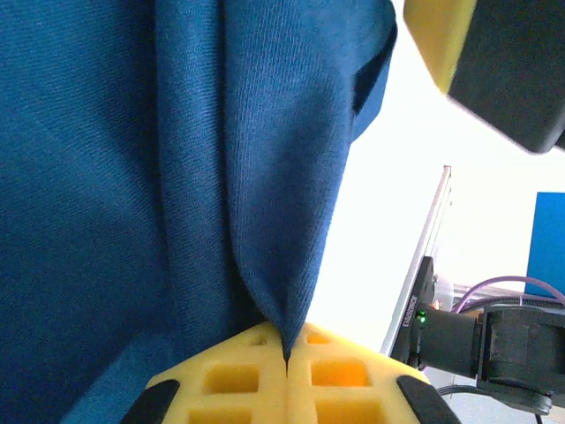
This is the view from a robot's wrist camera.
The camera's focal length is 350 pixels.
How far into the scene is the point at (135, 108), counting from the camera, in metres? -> Around 0.078 m
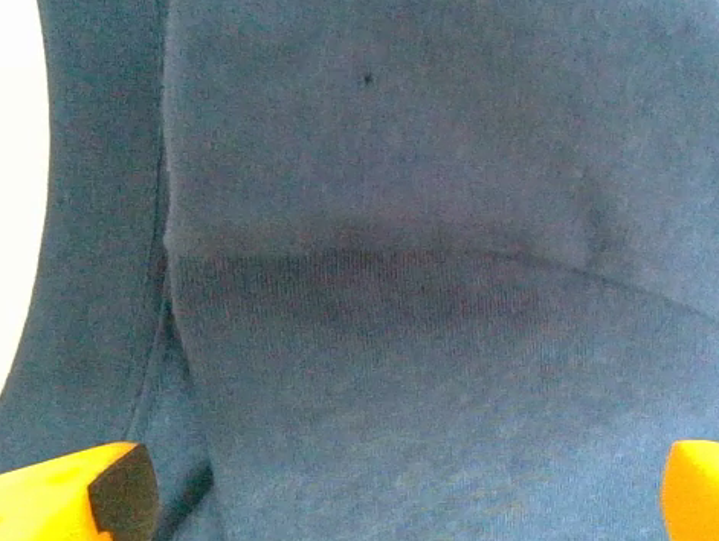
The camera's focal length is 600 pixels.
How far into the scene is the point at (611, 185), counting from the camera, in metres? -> Around 0.125 m
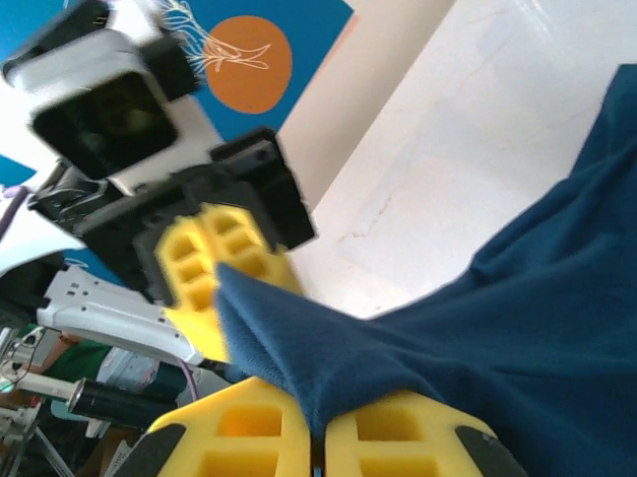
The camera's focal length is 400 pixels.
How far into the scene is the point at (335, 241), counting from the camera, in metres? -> Around 0.667 m
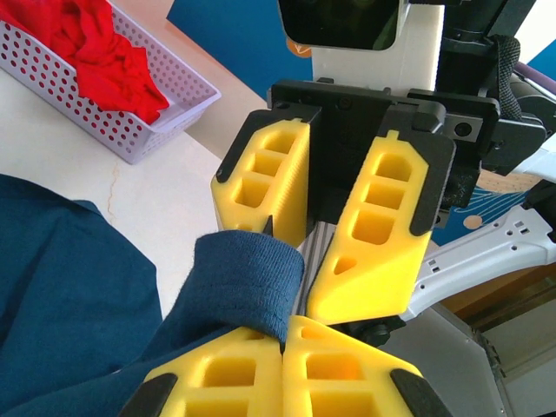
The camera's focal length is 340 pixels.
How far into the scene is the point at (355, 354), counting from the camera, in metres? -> Around 0.070 m
